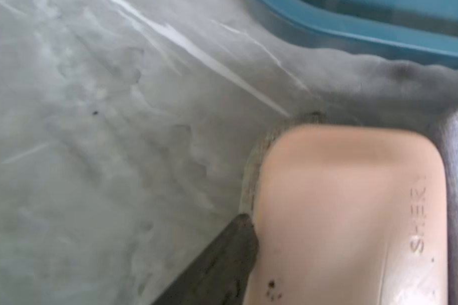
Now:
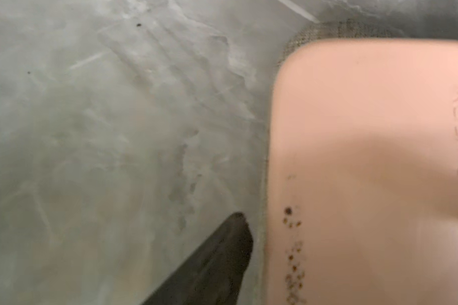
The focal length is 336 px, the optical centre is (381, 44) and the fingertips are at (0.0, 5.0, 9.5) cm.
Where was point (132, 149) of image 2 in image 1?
[74, 251]
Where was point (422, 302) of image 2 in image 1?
out of view
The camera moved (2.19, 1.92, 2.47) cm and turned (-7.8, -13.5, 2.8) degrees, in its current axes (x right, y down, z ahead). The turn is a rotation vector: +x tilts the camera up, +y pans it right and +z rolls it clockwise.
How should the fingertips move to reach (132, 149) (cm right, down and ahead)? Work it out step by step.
Match in image 1: (74, 251)
Lens distortion: small
With the camera's turn undone = (74, 251) rotated by (7.8, 13.5, -2.8) degrees = (216, 177)
Shift in x = 216 − 132 = 84 px
Pixels from centre = 216 − 381 = -165 px
Depth = (focal length × move right − pixels from centre × move ahead) / shift = (336 × 2.19 − (-165) × 2.47) / 84 = (735.84 − (-407.55)) / 84 = 1143.39 / 84 = 13.6 cm
Right of the camera ≈ -10.1 cm
Down from the camera ≈ 4.0 cm
Offset = (right, down, depth) − fingertips = (-10.1, 4.0, 13.6) − (0.0, 5.0, 9.5) = (-10.1, -1.0, 4.1) cm
Between the fingers? no
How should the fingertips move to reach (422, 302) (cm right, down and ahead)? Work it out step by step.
Match in image 1: out of view, so can't triangulate
Depth ≈ 7.8 cm
Right of the camera ≈ 0.9 cm
Down from the camera ≈ 5.6 cm
Offset = (right, down, depth) − fingertips = (0.9, 5.6, 7.8) − (0.0, 5.0, 9.5) = (0.9, 0.6, -1.7) cm
Between the fingers? yes
